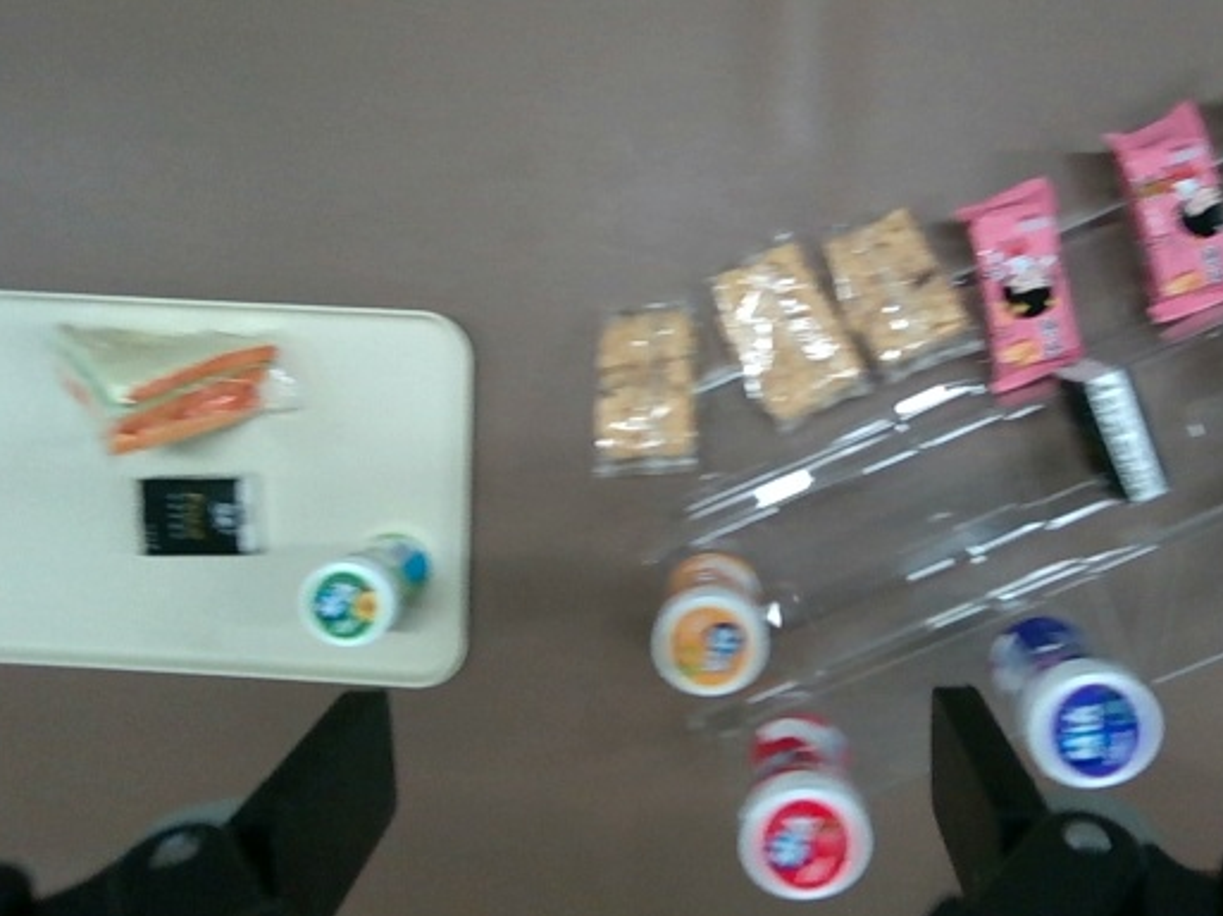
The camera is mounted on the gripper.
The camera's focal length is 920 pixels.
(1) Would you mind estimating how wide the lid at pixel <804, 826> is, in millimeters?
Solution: 60 millimeters
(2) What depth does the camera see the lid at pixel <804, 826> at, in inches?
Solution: 16.4 inches
